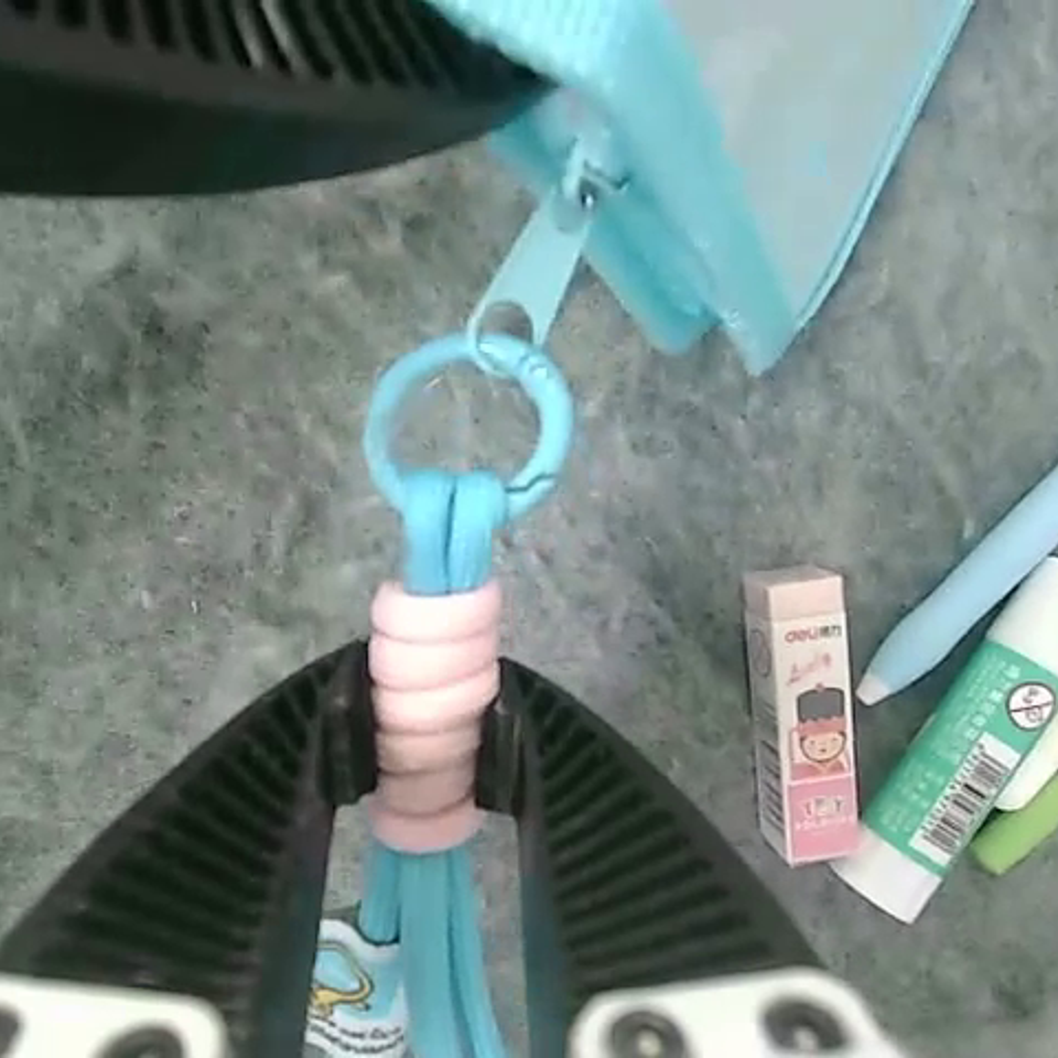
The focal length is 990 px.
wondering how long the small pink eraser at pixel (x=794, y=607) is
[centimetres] roughly 6.1cm
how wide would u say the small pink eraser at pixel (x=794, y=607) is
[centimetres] roughly 2.0cm
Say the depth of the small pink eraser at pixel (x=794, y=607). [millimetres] roughly 201mm
